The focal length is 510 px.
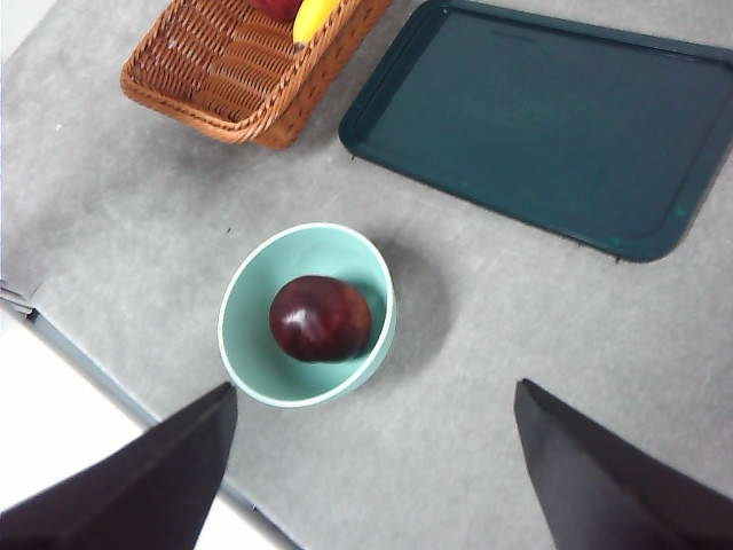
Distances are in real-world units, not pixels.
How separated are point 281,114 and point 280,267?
12.5 cm

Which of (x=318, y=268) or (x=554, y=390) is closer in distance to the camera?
(x=554, y=390)

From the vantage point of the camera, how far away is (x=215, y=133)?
15.73 inches

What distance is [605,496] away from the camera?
0.083 meters

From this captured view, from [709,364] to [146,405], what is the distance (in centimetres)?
38.1

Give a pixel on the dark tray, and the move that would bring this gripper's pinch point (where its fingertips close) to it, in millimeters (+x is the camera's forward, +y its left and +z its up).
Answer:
(550, 120), offset (246, -123, 138)

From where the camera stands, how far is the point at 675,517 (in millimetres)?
69

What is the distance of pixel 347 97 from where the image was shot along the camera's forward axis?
0.449 metres

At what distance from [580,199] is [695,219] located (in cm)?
6.7

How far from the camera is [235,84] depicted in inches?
19.46

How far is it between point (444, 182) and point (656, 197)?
137mm

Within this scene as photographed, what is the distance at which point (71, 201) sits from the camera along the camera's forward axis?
524mm

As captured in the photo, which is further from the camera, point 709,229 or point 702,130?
point 702,130

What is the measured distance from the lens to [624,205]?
328mm

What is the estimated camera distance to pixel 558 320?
1.049ft

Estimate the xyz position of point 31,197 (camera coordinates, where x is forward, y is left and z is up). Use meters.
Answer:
(0.548, 0.364, 0.080)

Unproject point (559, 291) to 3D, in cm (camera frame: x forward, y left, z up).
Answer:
(32.6, -11.6, -1.1)

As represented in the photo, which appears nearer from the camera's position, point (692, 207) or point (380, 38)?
point (692, 207)
